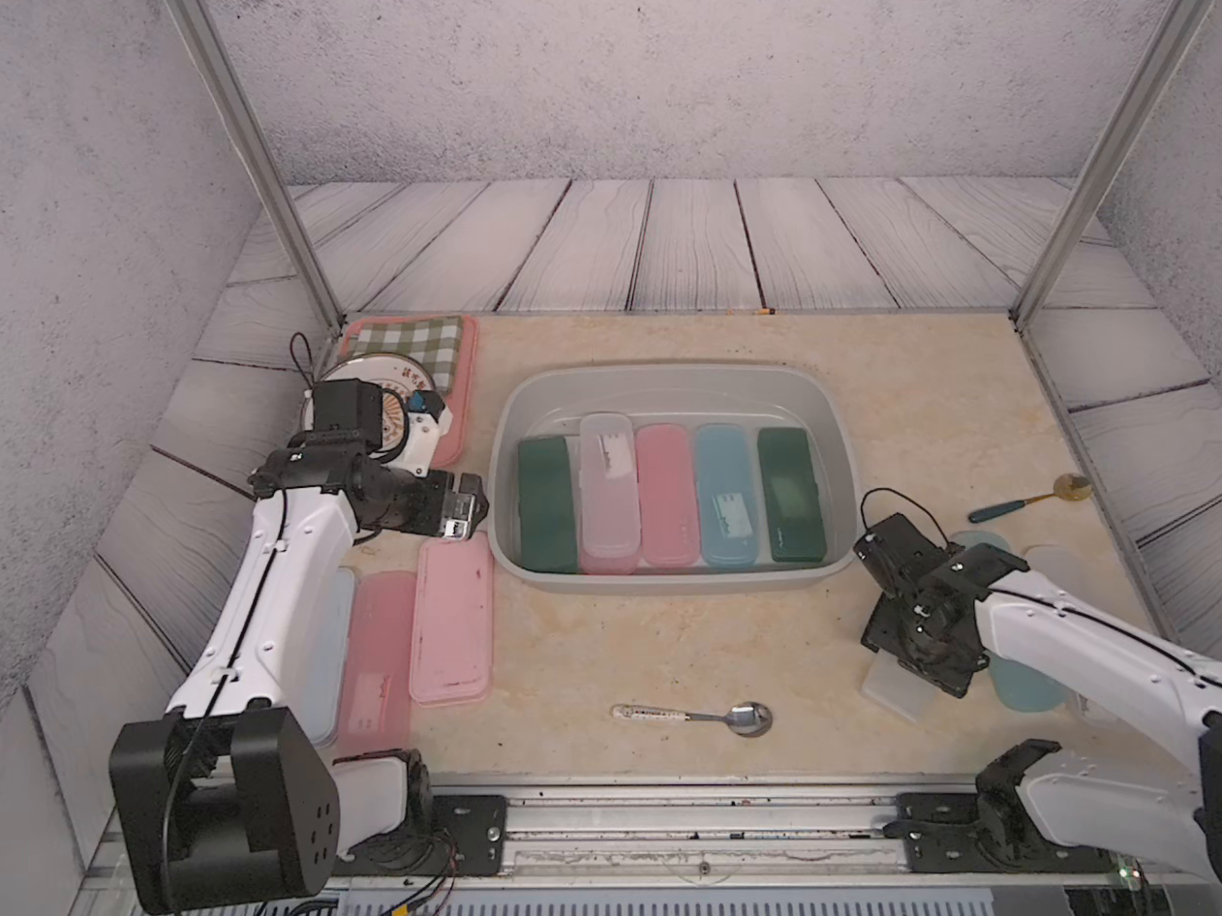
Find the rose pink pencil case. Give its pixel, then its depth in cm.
(376, 698), 82.4 cm
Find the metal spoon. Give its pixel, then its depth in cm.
(754, 719), 79.6 cm
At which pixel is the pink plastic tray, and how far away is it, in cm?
(457, 404), 111.0 cm
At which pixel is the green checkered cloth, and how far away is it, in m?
(431, 341), 1.185 m
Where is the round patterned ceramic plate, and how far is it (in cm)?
(394, 376), 112.1 cm
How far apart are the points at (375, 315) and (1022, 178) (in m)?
1.051
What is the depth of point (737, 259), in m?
1.190
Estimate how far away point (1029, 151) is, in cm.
103.9
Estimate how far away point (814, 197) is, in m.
1.104
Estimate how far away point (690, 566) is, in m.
0.939
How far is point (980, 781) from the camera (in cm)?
68.2
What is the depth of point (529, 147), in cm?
104.0
